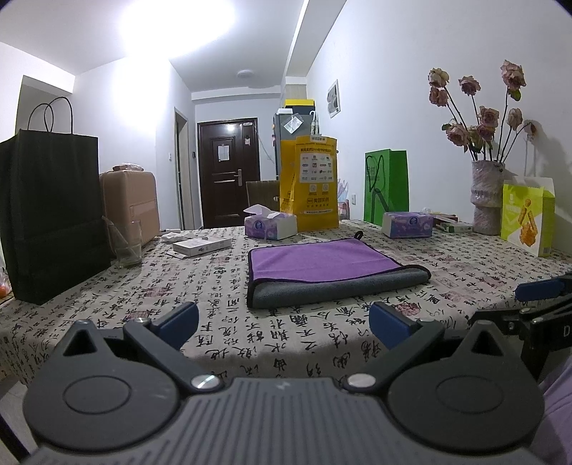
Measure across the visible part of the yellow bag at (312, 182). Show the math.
Actual size ≈ 19.2 cm
Endpoints: (280, 183), (336, 182)
Size in pixels = √((336 − 280)² + (183 − 182)²) = 56 px
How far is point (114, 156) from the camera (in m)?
2.608
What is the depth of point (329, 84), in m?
2.550
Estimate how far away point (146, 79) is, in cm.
250.5
